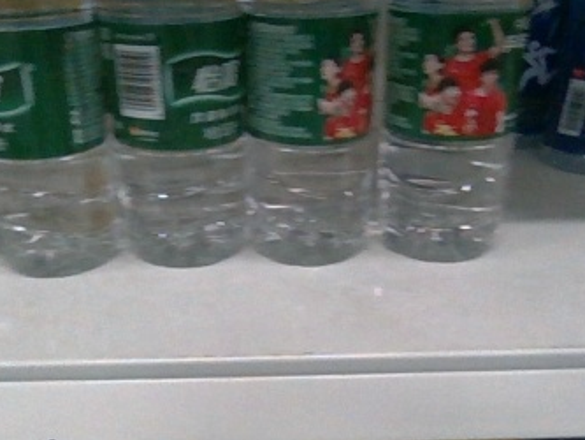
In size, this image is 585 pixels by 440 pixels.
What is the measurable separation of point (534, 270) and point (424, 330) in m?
0.09

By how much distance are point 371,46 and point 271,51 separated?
45 mm

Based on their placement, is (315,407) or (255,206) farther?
(255,206)

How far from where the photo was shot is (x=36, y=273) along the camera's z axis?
34.7 centimetres

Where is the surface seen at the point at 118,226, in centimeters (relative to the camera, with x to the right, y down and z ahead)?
(-8.9, 0.4, 36.3)

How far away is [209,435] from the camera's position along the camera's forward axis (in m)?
0.28

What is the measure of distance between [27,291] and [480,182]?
8.80 inches

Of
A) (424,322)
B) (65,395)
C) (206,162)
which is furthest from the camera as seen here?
(206,162)

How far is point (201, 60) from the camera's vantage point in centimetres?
31.9

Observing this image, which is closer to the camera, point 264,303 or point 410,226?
point 264,303

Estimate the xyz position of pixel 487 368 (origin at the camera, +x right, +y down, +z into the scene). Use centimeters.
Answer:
(7.9, 6.1, 28.3)

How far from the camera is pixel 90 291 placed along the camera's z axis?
33.4 cm

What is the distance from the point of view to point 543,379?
28.0cm

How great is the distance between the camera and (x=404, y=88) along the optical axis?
33.3cm

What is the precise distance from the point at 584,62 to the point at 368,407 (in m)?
0.30

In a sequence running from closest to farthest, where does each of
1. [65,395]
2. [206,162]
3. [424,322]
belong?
[65,395], [424,322], [206,162]

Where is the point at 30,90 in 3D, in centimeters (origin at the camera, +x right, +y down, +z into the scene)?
(-11.2, -5.4, 31.0)

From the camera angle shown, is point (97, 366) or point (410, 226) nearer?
point (97, 366)

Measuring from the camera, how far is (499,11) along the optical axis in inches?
12.35

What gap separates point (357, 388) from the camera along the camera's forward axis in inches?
10.95

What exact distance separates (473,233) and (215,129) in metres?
0.14

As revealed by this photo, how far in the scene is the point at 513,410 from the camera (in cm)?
28.1

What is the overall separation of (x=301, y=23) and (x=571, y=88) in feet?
0.80
